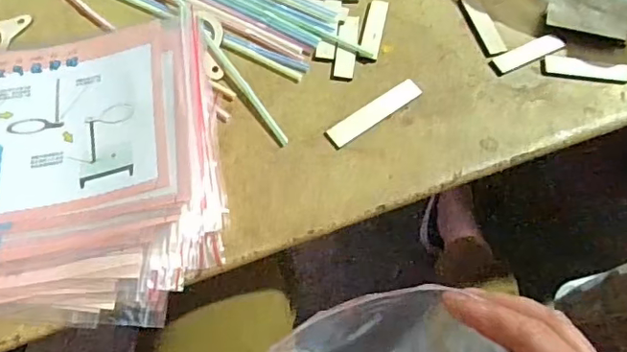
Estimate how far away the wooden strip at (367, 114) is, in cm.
39.9
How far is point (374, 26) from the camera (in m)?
0.434
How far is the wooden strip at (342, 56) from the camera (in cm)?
42.6
